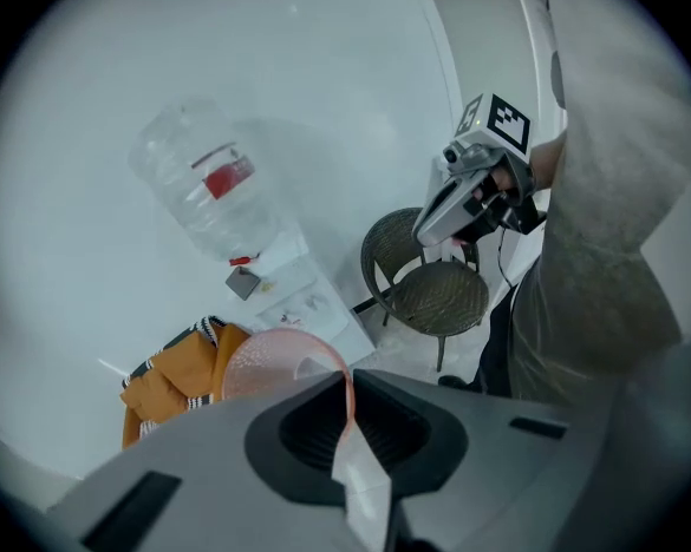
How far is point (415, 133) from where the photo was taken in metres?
0.655

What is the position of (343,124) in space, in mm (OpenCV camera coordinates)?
(-11, -580, 564)

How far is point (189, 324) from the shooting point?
0.828 meters

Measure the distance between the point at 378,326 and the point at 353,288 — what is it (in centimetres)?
33.1

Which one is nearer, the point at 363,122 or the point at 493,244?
the point at 363,122

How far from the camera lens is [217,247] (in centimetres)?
42.4

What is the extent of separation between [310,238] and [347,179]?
0.311 m

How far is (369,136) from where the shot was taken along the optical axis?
0.618 m

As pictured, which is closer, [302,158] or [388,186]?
[302,158]

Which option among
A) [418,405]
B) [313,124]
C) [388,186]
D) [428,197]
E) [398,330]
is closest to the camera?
[418,405]

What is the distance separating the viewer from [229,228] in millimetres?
408

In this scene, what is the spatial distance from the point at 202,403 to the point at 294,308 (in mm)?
942

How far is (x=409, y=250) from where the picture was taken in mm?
849

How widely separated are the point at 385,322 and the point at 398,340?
0.480ft

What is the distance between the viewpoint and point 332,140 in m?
0.593

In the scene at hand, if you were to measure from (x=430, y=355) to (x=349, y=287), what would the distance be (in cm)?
64.9

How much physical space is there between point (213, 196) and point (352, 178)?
1.792ft

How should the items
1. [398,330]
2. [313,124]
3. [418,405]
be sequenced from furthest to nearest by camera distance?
[398,330] → [313,124] → [418,405]

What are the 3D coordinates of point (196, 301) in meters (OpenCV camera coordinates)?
(-0.780, 0.127, 0.772)

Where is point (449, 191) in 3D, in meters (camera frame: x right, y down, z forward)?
(0.129, -0.107, 0.192)

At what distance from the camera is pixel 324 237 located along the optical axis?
83.2cm

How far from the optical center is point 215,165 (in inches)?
12.68
